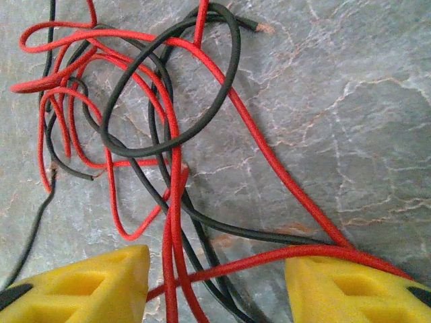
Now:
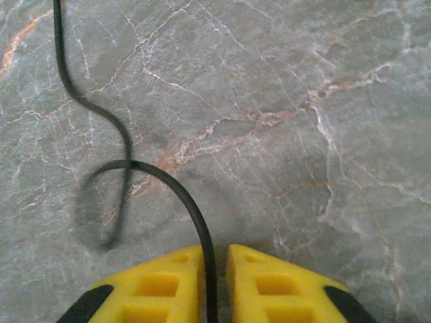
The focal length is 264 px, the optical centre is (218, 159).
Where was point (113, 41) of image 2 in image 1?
out of view
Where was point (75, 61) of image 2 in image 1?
out of view
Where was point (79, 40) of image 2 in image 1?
out of view
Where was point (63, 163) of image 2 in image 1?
out of view
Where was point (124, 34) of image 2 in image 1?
out of view
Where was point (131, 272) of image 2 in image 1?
on the gripper
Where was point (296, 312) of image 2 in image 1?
on the gripper
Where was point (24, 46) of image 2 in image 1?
out of view
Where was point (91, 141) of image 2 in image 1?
out of view
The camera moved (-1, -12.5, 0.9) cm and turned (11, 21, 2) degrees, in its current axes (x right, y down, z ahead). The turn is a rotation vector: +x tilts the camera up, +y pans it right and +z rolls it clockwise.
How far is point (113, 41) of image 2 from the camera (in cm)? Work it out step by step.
In image 1: out of view, so can't triangulate
Depth by eye ~ 12.0 cm
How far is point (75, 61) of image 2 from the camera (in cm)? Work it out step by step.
In image 1: out of view, so can't triangulate
Depth by eye ~ 12.5 cm
